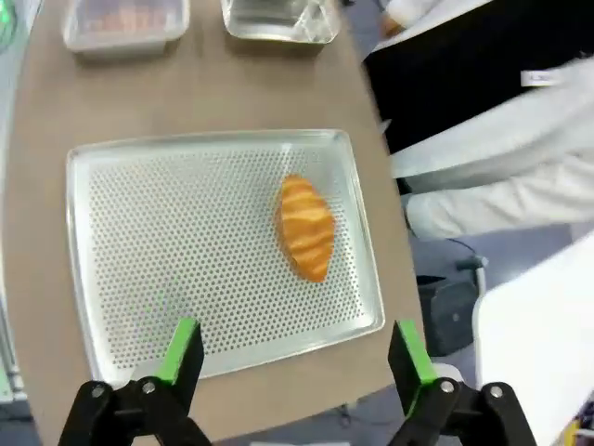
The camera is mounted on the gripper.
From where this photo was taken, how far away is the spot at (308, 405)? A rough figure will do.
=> In this image, the depth of the spot at (308, 405) is roughly 43cm.
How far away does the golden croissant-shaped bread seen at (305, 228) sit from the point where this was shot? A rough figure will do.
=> The z-distance from the camera to the golden croissant-shaped bread seen at (305, 228) is 42cm.
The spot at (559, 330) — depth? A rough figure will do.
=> Relative to the camera, the spot at (559, 330) sits at a depth of 69cm.
